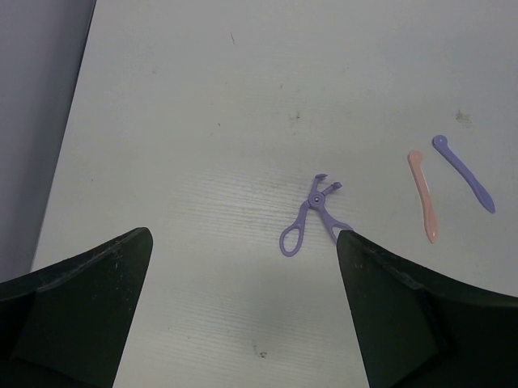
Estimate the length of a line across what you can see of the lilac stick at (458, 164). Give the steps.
Real span: about 10.4 cm
Edges: (435, 136), (495, 209)
Span in the image = sqrt((495 - 435)^2 + (209 - 136)^2) = 94 px
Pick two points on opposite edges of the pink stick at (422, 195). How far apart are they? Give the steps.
Real span: about 10.7 cm
Edges: (413, 150), (433, 242)
Span in the image = sqrt((433 - 413)^2 + (242 - 150)^2) = 94 px
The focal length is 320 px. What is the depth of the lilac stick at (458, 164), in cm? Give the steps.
Distance = focal length * real span / span in the image = 320 * 10.4 / 94 = 35.4 cm
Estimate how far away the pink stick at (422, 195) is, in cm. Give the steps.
Distance = focal length * real span / span in the image = 320 * 10.7 / 94 = 36.4 cm
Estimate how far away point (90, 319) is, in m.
0.095
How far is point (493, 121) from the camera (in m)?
0.364
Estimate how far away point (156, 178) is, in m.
0.378
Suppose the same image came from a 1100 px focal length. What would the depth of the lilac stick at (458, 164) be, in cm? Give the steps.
Distance = focal length * real span / span in the image = 1100 * 10.4 / 94 = 121.7 cm
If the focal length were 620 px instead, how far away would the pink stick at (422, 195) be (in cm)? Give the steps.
Distance = focal length * real span / span in the image = 620 * 10.7 / 94 = 70.6 cm
